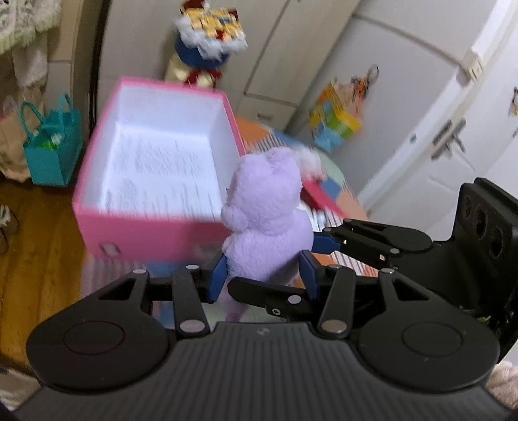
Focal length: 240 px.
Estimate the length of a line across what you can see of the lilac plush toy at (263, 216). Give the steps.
True size ~ 5.5 cm
Edge pixels: (221, 218), (306, 215)
Size in the image = sqrt((306 - 221)**2 + (218 - 215)**2) = 85 px
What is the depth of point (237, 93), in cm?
110.1
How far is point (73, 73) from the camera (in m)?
0.75
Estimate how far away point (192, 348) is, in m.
0.05
